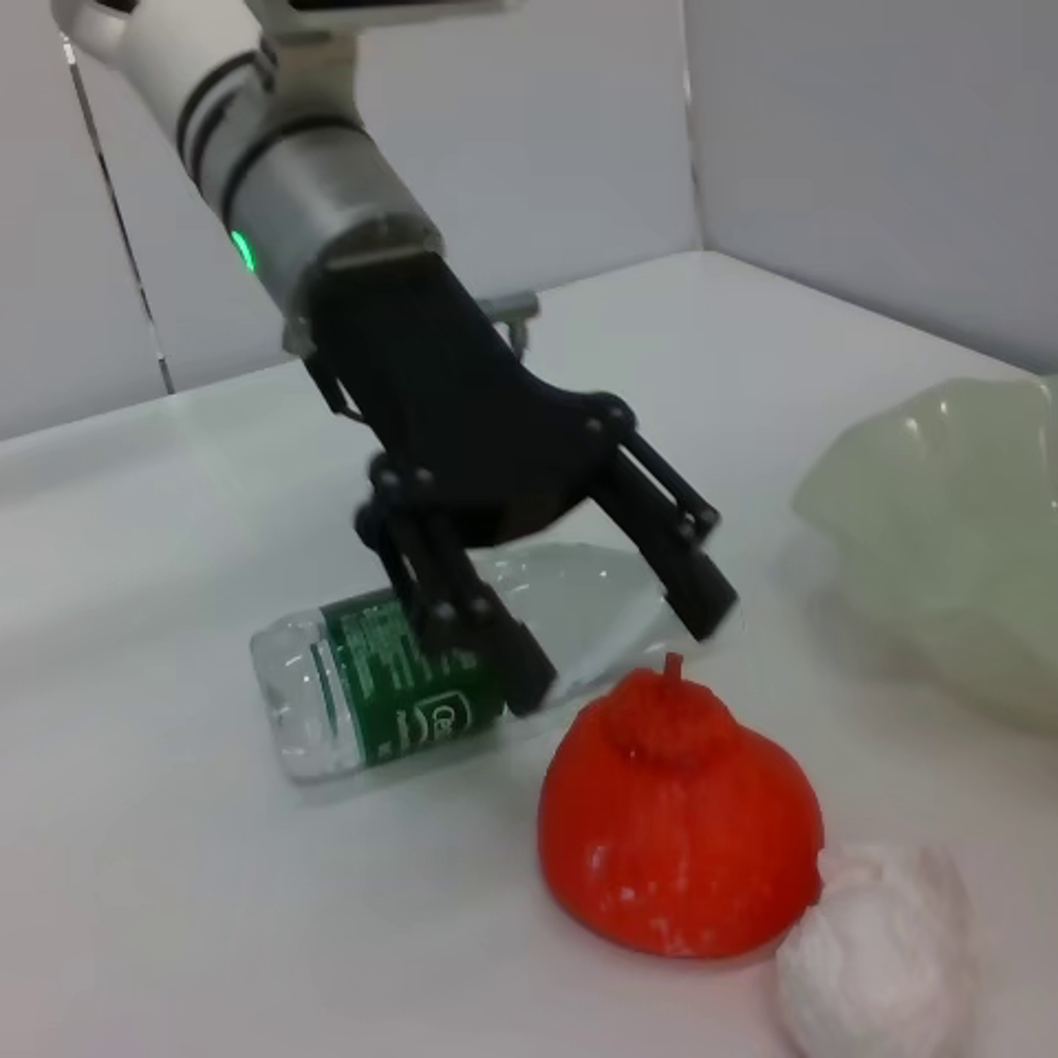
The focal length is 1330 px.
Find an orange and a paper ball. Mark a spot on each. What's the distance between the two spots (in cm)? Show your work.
Orange: pixel (679, 823), depth: about 37.5 cm
Paper ball: pixel (878, 955), depth: about 33.2 cm
Gap in the image plane: about 4.8 cm
Depth gap = 37.5 - 33.2 = 4.3 cm
Total distance = sqrt(gap in the image plane^2 + depth gap^2) = sqrt(4.8^2 + 4.3^2) = 6.4 cm
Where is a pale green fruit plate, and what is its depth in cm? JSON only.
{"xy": [988, 532], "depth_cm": 55.2}
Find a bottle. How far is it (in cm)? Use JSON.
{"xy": [395, 682], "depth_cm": 46.9}
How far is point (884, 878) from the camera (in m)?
0.35
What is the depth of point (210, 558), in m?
0.68
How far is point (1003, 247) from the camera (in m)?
0.71
